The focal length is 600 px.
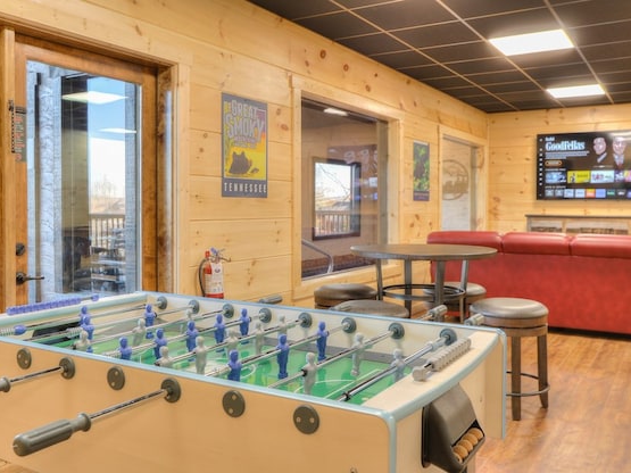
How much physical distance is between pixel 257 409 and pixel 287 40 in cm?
370

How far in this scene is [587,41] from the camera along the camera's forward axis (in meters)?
4.91

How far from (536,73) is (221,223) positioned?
3992mm

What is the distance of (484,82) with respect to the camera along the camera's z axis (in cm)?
653

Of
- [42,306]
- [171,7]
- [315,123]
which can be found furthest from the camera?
[315,123]

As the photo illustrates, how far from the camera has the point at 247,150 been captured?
3982 mm

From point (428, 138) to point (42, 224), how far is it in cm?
466

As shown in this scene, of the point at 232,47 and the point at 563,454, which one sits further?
the point at 232,47

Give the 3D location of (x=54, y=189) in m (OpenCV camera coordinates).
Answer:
(-1.31, -0.24, 3.01)

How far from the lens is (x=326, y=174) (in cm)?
583

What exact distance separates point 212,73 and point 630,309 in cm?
379

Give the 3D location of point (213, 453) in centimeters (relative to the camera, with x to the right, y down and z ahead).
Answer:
(-21, 44, 122)

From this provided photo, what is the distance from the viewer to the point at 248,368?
1.69 m

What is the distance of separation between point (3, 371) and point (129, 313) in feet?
2.29

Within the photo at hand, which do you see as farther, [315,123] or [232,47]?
[315,123]

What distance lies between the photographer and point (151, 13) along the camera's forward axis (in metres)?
3.30

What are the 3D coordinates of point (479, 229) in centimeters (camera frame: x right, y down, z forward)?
(232, -10, 847)

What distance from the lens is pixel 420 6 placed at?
4073 millimetres

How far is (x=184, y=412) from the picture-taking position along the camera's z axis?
4.09ft

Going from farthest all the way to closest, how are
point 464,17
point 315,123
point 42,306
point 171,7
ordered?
point 315,123 > point 464,17 > point 171,7 > point 42,306

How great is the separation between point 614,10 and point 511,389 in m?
2.72

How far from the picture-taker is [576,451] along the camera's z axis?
9.18ft

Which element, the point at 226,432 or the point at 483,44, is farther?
the point at 483,44
